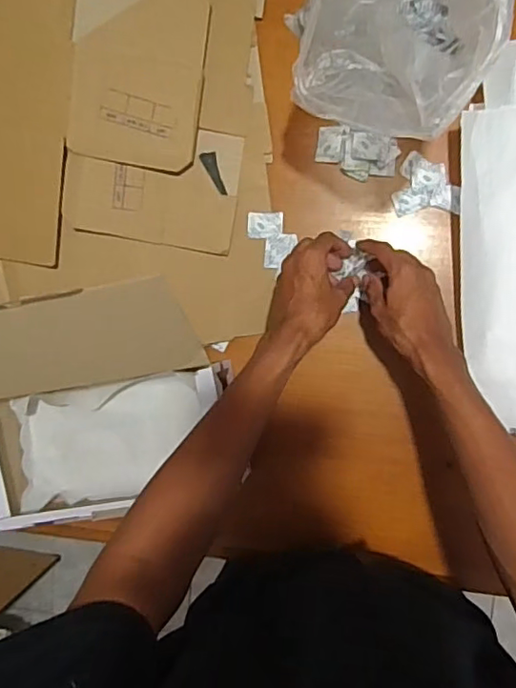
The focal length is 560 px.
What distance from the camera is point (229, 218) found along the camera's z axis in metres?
0.657

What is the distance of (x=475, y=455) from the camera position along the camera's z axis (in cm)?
46.0

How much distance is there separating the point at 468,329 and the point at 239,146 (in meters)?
0.333

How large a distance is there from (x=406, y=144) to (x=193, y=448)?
424mm

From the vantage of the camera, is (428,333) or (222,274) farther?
(222,274)

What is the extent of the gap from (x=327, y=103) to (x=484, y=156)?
8.24 inches

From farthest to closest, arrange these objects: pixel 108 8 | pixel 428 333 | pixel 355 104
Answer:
pixel 108 8
pixel 428 333
pixel 355 104

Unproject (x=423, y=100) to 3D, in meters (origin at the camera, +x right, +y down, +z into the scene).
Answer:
(0.124, -0.181, 0.419)

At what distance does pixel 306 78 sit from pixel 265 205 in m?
0.182

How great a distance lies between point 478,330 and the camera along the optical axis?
617 mm

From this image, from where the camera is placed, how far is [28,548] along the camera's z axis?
60.41 inches

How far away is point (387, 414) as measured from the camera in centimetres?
66.1

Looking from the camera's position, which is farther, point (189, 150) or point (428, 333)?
point (189, 150)

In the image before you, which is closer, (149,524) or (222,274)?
(149,524)

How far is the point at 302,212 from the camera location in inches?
26.00

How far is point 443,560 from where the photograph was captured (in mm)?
669

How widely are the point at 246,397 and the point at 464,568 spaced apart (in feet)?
1.288

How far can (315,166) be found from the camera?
0.655 meters

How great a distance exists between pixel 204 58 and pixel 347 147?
18.2 centimetres

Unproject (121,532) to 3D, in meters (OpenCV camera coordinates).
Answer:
(-0.101, 0.140, 0.414)

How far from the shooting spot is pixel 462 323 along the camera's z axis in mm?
622

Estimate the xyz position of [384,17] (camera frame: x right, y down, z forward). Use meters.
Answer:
(0.115, -0.295, 0.514)

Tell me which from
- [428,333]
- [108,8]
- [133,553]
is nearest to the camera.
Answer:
[133,553]
